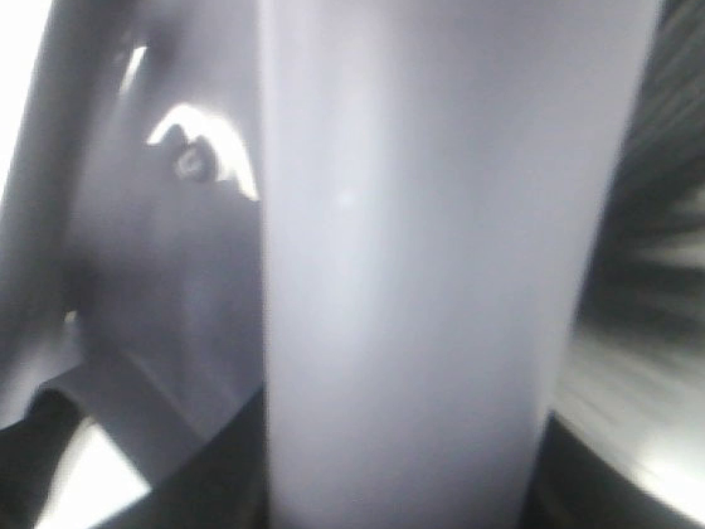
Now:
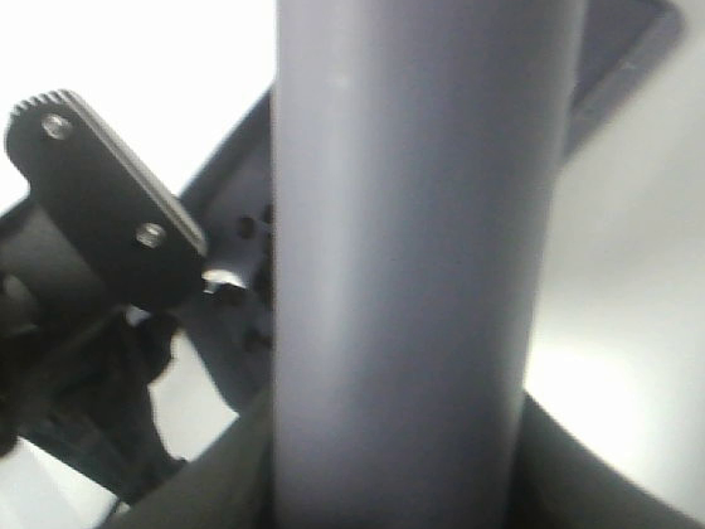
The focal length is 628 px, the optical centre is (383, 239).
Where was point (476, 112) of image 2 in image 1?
moved
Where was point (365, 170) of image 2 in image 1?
moved
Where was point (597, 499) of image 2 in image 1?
on the gripper
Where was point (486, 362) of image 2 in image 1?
moved
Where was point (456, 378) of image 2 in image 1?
moved
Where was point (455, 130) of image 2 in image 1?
moved
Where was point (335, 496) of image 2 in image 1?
moved
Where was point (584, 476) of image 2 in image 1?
on the gripper
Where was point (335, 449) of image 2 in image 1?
moved
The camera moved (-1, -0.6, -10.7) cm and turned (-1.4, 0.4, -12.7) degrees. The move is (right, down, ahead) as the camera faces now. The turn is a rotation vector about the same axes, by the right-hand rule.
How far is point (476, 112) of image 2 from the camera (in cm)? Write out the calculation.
Match in image 1: it moved, so can't triangulate
Estimated depth ≈ 6.1 cm
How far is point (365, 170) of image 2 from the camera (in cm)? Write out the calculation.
Match in image 1: it moved, so can't triangulate
Estimated depth ≈ 6.3 cm
